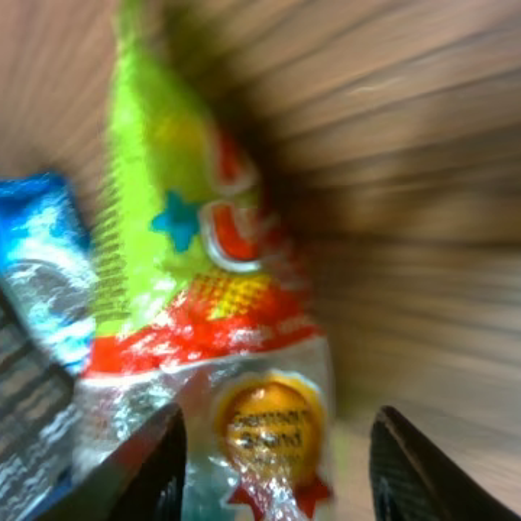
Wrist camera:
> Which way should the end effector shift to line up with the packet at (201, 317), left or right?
Left
